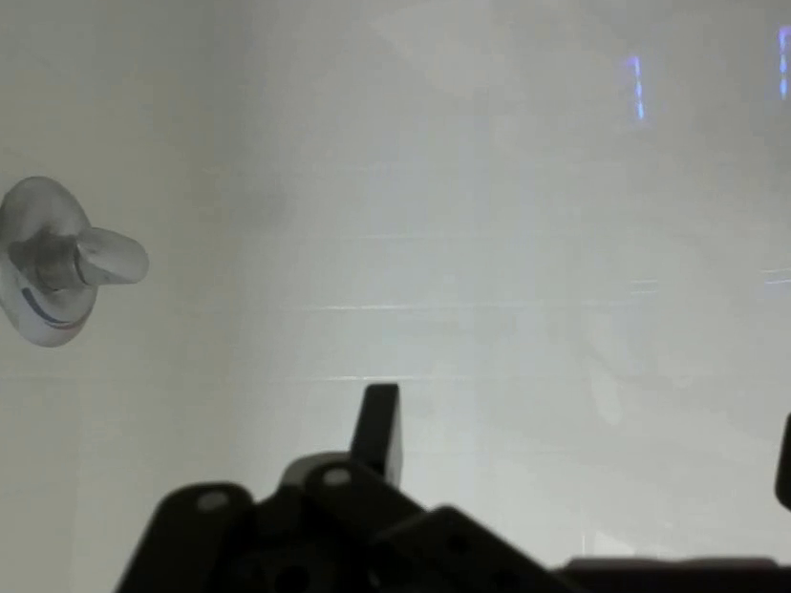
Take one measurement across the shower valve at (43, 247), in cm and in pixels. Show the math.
True size ≈ 15.3 cm
Edges: (2, 200), (94, 306)
Apparent size = sqrt((94 - 2)^2 + (306 - 200)^2) = 140 px
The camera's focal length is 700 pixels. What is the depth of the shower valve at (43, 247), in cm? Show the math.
Distance from the camera = focal length * true size / apparent size = 700 * 15.3 / 140 = 76.5 cm
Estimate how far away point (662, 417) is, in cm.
101.0
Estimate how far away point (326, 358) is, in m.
1.078
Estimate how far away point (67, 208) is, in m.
0.762
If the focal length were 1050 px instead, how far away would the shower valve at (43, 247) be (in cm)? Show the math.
Distance from the camera = focal length * true size / apparent size = 1050 * 15.3 / 140 = 114.8 cm
